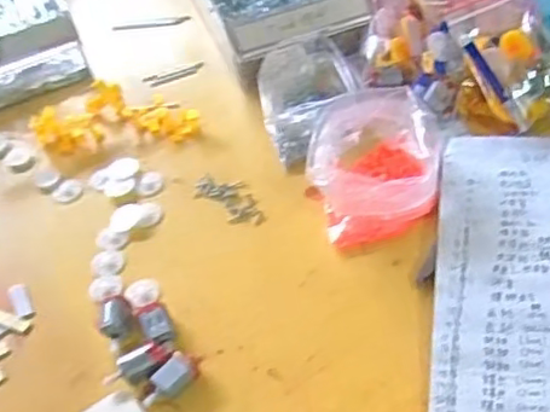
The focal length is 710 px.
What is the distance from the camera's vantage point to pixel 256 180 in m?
0.552

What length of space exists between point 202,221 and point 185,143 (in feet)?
0.298

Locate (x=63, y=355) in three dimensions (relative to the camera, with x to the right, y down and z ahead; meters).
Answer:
(-0.136, 0.099, 0.479)

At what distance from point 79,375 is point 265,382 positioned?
0.123 m

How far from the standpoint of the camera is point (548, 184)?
1.596 ft

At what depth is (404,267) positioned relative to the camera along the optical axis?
18.55 inches

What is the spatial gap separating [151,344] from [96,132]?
0.729 feet

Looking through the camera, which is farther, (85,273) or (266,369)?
(85,273)

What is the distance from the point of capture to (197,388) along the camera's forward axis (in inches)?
17.32

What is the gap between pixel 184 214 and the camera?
0.537m

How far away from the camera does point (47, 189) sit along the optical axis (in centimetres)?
57.7

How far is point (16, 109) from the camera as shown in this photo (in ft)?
2.161

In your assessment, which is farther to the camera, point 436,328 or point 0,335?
point 0,335

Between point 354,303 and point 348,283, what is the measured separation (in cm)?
1.7

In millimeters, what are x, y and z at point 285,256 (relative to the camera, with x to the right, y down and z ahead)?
(8, 36, 500)

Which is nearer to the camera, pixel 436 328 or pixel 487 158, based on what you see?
pixel 436 328

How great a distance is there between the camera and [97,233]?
1.764 feet

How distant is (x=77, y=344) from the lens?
0.482 metres

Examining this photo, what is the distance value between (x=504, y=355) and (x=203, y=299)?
0.201 metres

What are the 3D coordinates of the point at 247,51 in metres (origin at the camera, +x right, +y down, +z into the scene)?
(-0.019, -0.118, 0.571)

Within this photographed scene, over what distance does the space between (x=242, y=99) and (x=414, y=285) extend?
9.92 inches
